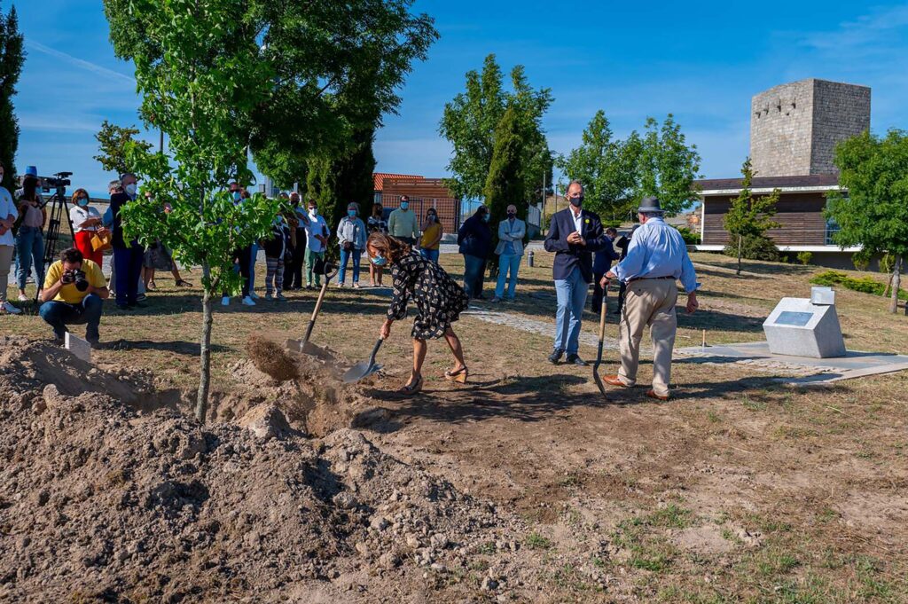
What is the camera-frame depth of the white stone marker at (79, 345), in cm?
667.6
